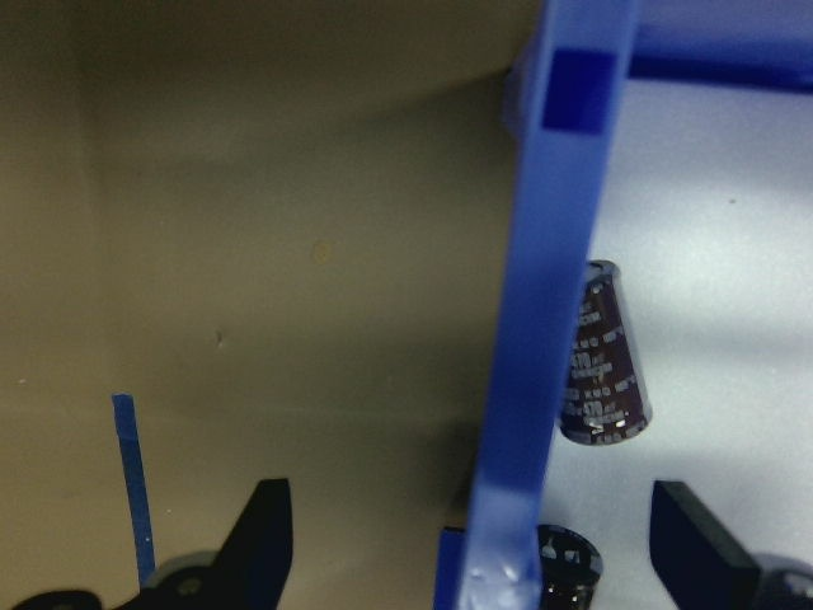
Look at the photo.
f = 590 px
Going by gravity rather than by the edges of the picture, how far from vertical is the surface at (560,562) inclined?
21 degrees

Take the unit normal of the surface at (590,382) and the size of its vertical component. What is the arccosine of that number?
8 degrees

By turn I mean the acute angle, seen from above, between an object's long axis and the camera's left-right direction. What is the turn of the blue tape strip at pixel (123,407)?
89 degrees

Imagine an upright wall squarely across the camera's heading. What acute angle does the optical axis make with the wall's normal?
71 degrees

